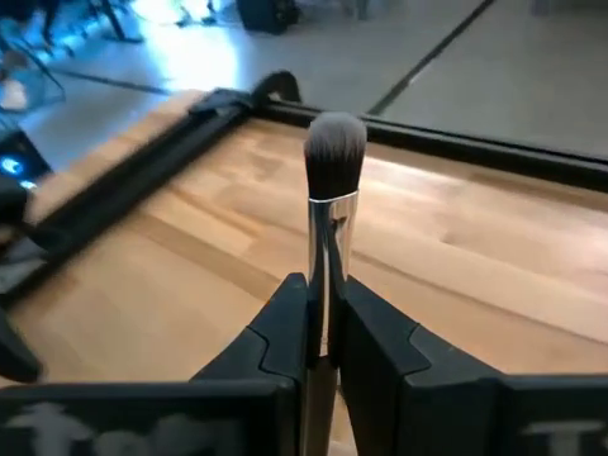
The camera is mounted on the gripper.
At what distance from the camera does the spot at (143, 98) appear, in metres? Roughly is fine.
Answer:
2.86
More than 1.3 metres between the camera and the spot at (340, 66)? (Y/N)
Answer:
Y.
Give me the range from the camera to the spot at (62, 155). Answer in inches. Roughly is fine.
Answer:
97
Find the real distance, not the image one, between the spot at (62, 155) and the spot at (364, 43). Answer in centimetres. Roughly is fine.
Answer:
208
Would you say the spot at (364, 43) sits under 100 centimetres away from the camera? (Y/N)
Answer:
N.
